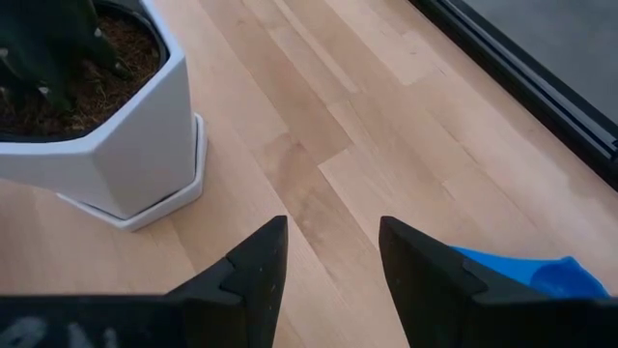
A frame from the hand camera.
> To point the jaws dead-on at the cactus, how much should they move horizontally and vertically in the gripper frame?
Left 13.5 cm; up 6.4 cm
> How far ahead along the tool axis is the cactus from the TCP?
6.8 cm
